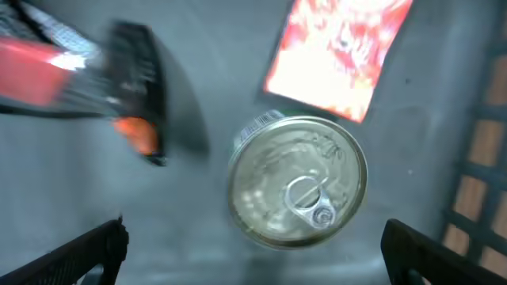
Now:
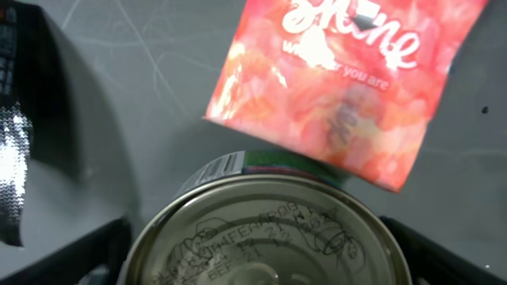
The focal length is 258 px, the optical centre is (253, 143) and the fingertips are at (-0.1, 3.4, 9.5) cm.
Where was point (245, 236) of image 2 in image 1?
[287, 151]
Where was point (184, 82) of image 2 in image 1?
[238, 69]
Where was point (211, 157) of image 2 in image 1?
[256, 115]
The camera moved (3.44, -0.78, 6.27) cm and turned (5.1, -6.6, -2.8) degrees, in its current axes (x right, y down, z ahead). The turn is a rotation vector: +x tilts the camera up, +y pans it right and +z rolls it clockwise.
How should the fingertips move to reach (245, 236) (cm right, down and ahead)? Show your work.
Same point in image 1: (287, 151)
Lens distortion: small
Corrected for the turn = (287, 151) rotated by (-5.1, 6.6, 2.8) degrees = (317, 177)
Shift in x = 317 - 245 = 72 px
Pixels from centre = 317 - 253 = 64 px
Depth = (focal length * move right - pixels from centre * move ahead) / shift = (258 * 3.44 - 64 * 6.27) / 72 = (887.52 - 401.28) / 72 = 486.24 / 72 = 6.8 cm
Right of the camera = (x - centre x) * depth / focal length = (245 - 253) * 6.8 / 258 = -0.2 cm
Down from the camera = (y - centre y) * depth / focal length = (236 - 143) * 6.8 / 258 = 2.5 cm
Offset = (right, down, depth) - fingertips = (-0.2, 2.5, 6.8) - (-0.1, 3.4, 9.5) = (-0.1, -0.9, -2.7) cm
Would the fingertips close on that exact spot? no
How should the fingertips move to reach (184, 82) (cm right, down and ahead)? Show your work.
Same point in image 1: (238, 69)
Lens distortion: small
Corrected for the turn = (238, 69) rotated by (-5.1, 6.6, 2.8) degrees = (271, 93)
Shift in x = 271 - 184 = 87 px
Pixels from centre = 271 - 253 = 18 px
Depth = (focal length * move right - pixels from centre * move ahead) / shift = (258 * 3.44 - 18 * 6.27) / 87 = (887.52 - 112.86) / 87 = 774.66 / 87 = 8.9 cm
Right of the camera = (x - centre x) * depth / focal length = (184 - 253) * 8.9 / 258 = -2.4 cm
Down from the camera = (y - centre y) * depth / focal length = (82 - 143) * 8.9 / 258 = -2.1 cm
Offset = (right, down, depth) - fingertips = (-2.4, -2.1, 8.9) - (-0.1, 3.4, 9.5) = (-2.3, -5.5, -0.6) cm
Would the fingertips close on that exact spot? no
